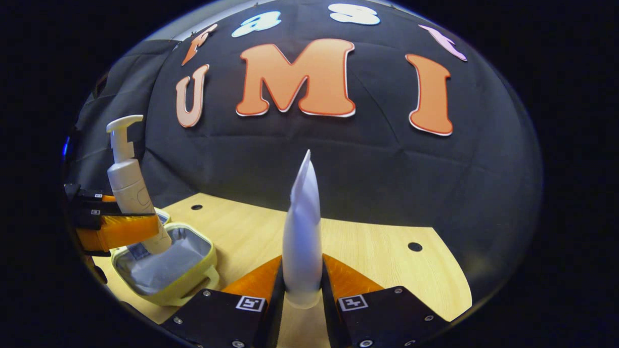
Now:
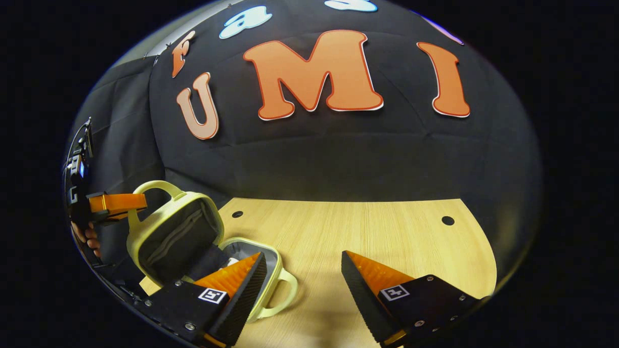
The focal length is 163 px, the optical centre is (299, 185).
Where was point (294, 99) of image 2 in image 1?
[270, 99]
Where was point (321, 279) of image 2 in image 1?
hidden
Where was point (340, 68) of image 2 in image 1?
[319, 73]
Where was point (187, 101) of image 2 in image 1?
[183, 89]
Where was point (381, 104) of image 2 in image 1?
[352, 112]
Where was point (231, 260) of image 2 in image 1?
[172, 245]
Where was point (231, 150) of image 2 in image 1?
[205, 142]
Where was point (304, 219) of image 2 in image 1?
[257, 222]
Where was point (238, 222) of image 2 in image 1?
[194, 214]
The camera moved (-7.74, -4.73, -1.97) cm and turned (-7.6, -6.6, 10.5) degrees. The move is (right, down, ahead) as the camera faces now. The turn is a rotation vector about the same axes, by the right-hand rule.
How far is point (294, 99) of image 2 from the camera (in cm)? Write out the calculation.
Same point in image 1: (270, 99)
Lens distortion: too large to triangulate
Depth by eye ≈ 39.5 cm
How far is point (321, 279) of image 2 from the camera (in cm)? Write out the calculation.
Same point in image 1: hidden, so can't triangulate
Depth by eye ≈ 33.7 cm
